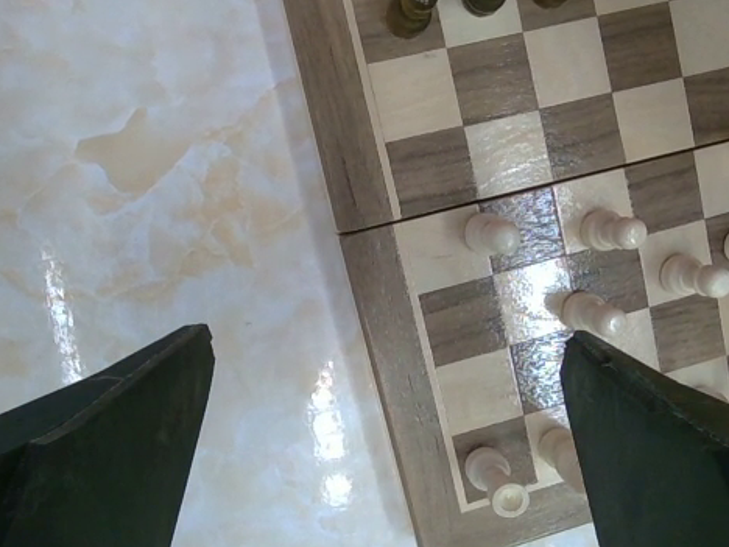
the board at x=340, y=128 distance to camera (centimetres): 22.4
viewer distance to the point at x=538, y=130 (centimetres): 23.2
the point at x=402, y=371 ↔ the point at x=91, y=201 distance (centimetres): 14.0
